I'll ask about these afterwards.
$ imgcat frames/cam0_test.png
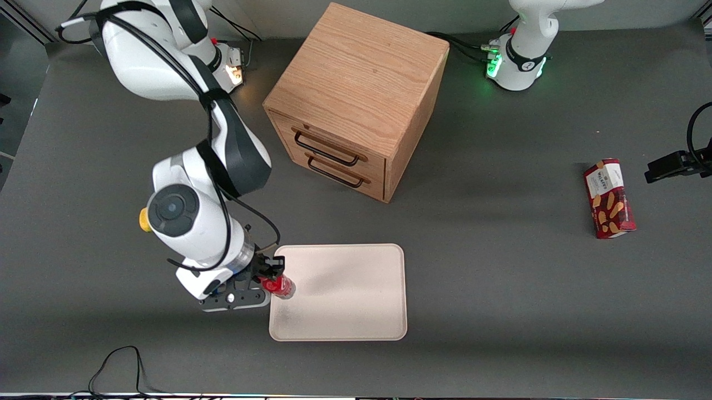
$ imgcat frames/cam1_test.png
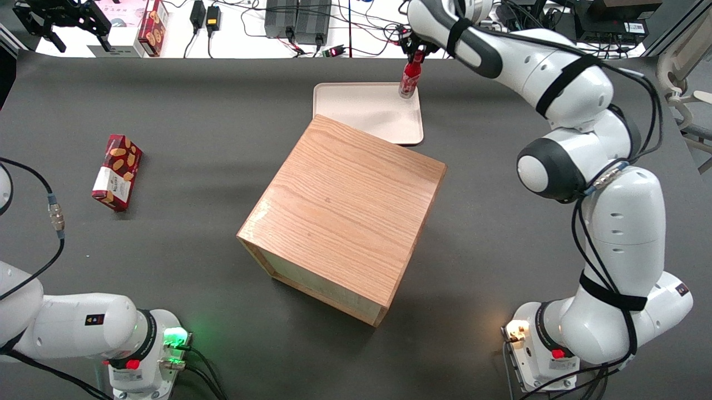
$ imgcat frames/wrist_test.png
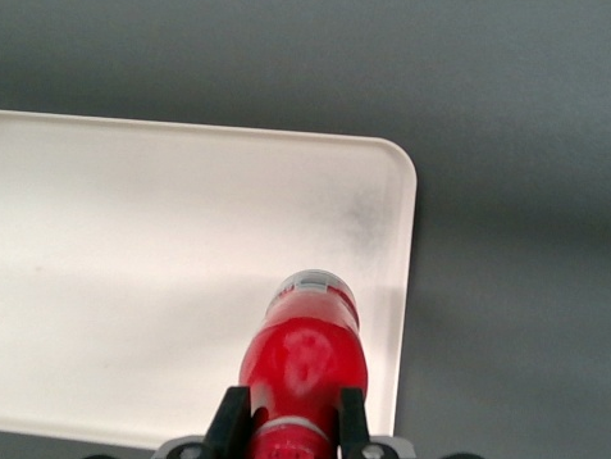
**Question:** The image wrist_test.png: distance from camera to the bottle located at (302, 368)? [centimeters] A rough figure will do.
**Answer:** About 15cm.

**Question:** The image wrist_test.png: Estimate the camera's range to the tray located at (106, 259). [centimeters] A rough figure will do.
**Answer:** About 41cm.

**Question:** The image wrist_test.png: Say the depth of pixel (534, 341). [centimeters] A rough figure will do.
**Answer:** About 38cm.

